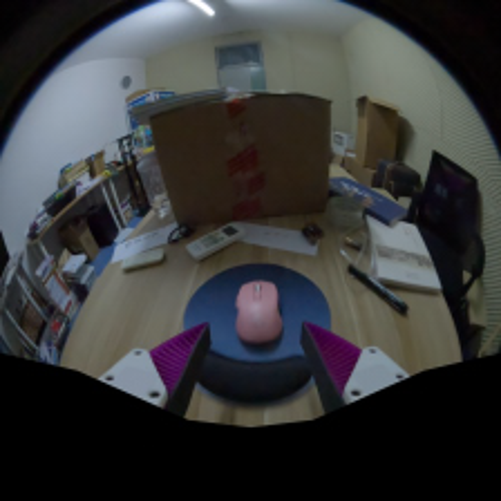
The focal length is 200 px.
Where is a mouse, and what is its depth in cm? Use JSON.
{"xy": [258, 318], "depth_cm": 24.8}
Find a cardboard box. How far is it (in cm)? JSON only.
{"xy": [260, 155], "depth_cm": 40.8}
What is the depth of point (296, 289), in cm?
31.9
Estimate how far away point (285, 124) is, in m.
0.361
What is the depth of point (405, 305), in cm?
24.1
